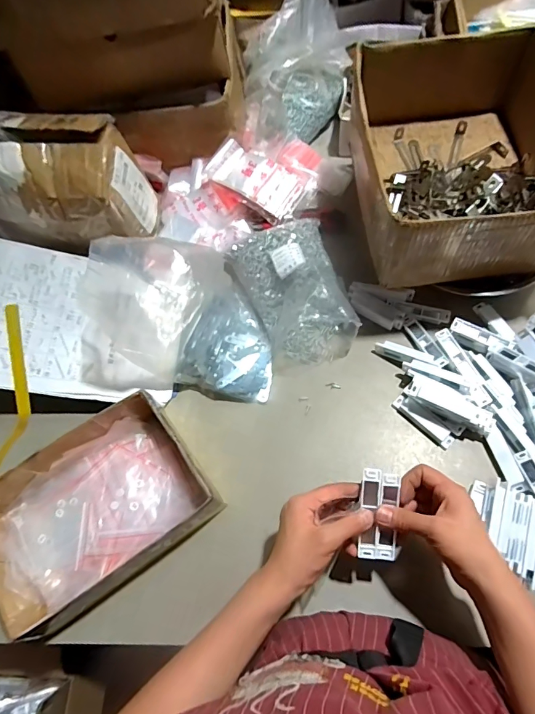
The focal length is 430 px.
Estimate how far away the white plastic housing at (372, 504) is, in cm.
44.9
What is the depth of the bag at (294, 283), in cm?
62.3
